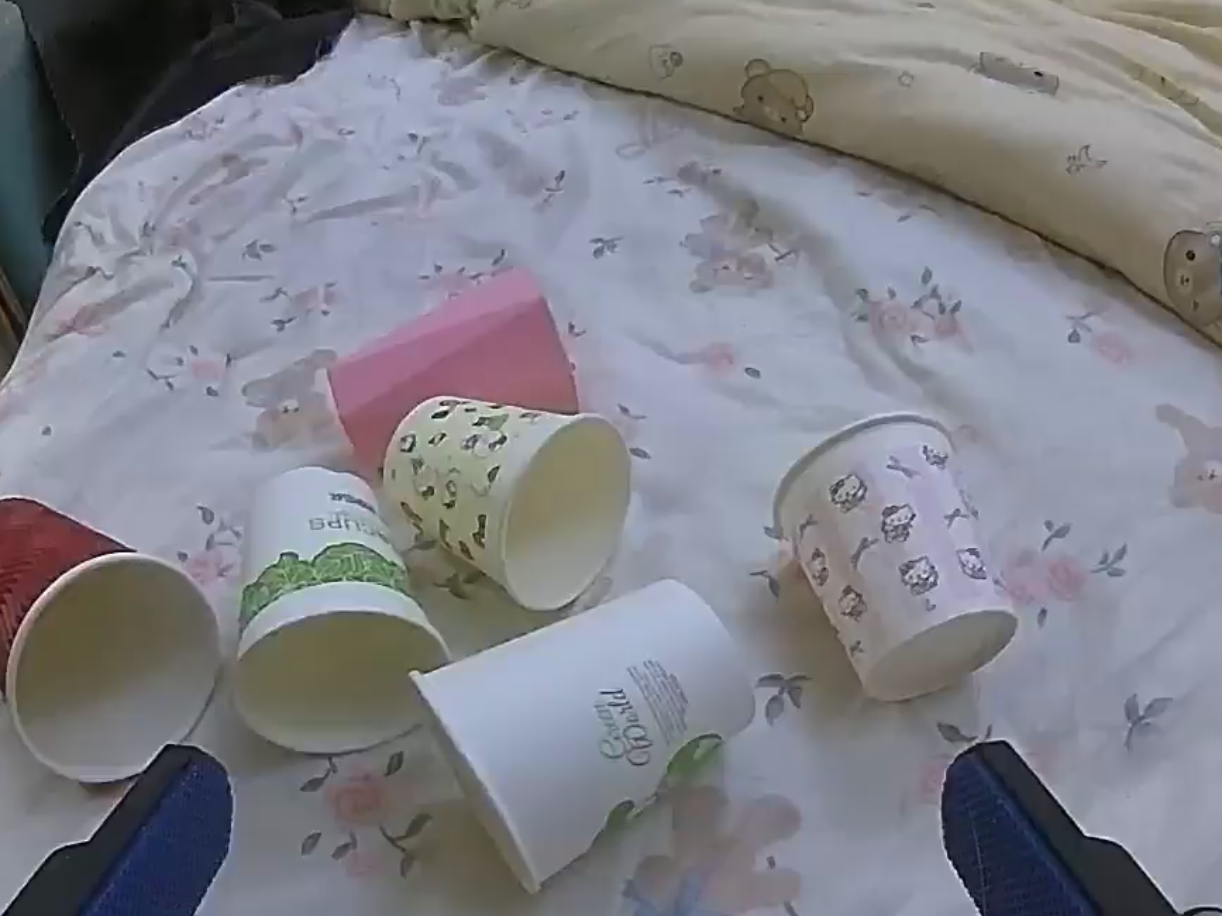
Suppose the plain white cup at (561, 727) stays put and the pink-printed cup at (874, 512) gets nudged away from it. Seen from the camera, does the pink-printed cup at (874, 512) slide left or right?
Right.

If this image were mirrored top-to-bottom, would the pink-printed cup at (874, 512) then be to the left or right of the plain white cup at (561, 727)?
Right.

